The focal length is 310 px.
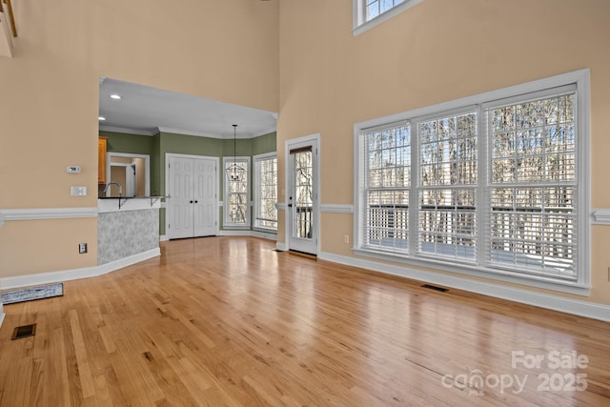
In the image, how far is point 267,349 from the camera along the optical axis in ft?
7.29

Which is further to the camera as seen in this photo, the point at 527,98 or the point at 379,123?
the point at 379,123

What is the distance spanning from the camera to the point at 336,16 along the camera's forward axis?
5.15 m

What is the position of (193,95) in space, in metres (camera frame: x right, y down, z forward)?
(-1.84, -1.77, 5.18)

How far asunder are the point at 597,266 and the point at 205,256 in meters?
5.23

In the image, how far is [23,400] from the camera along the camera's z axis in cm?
165

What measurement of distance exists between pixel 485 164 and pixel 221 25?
15.7 ft

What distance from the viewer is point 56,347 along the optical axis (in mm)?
2252

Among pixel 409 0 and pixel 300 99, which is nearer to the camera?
pixel 409 0

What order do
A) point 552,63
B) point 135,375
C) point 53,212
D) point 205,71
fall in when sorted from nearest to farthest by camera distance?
point 135,375
point 552,63
point 53,212
point 205,71

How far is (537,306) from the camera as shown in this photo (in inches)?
121

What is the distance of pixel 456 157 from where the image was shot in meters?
3.74

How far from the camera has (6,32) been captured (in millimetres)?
3221

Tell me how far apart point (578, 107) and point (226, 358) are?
363 centimetres

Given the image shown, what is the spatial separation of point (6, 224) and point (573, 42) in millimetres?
6254

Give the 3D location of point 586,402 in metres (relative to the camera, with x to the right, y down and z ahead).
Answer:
(1.48, 1.05, 1.66)

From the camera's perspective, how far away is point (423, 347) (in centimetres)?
225

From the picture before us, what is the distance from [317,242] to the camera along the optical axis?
555 centimetres

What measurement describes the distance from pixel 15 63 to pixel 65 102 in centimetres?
59

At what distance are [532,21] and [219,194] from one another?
24.2ft

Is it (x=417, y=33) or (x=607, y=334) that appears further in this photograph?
(x=417, y=33)

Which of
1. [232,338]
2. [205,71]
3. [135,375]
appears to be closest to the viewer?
[135,375]

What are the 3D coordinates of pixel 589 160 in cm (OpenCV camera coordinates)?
(252, -38, 279)
